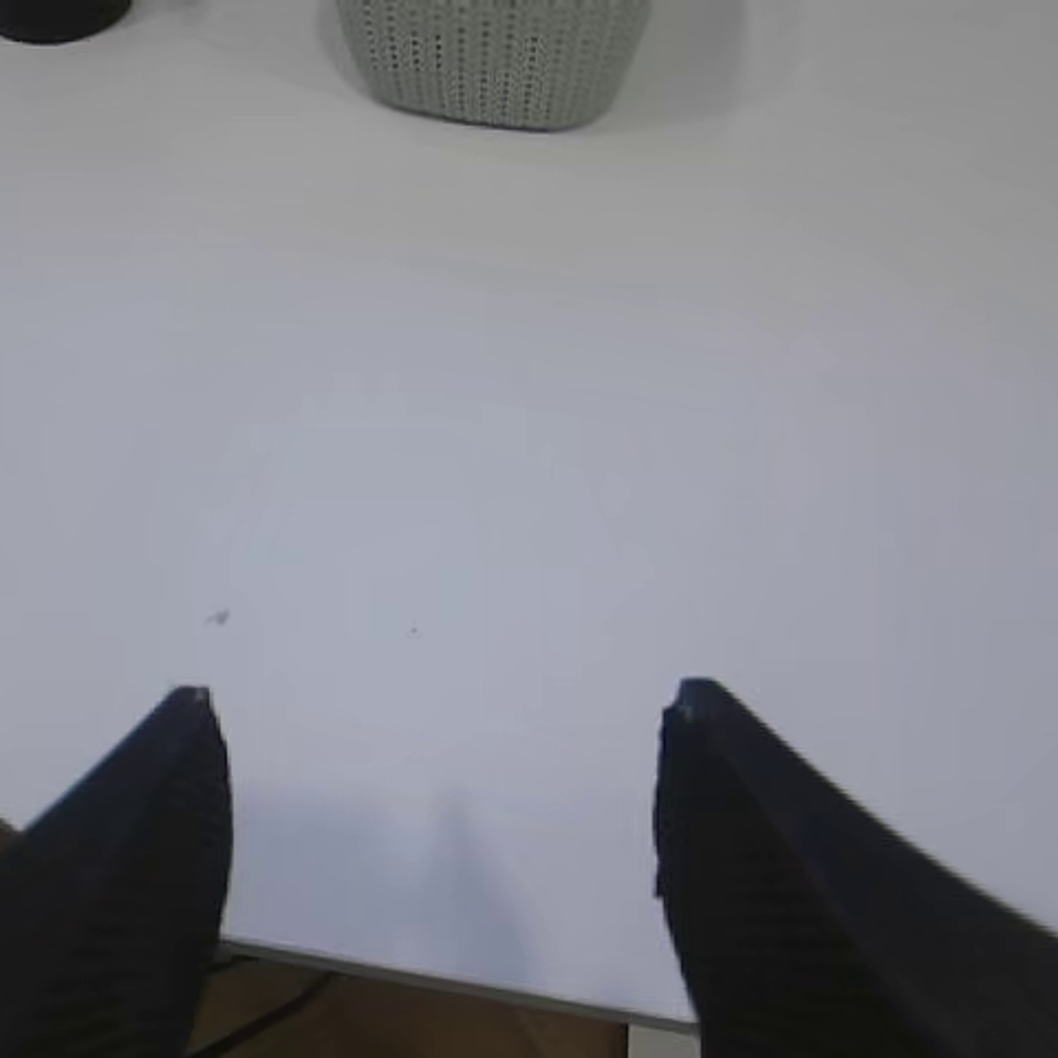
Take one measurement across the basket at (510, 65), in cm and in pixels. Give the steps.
True size ≈ 12.5 cm
Edge pixels: (358, 65), (629, 65)
Size in pixels = 629 − 358 = 271 px
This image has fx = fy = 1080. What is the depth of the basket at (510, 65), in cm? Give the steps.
Distance from the camera = focal length × true size ÷ size in pixels = 1080 × 12.5 ÷ 271 = 49.8 cm
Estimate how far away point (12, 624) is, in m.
0.37
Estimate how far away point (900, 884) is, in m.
0.08
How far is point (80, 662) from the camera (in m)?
0.36
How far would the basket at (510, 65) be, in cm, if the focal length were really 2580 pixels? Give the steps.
Distance from the camera = focal length × true size ÷ size in pixels = 2580 × 12.5 ÷ 271 = 119.0 cm
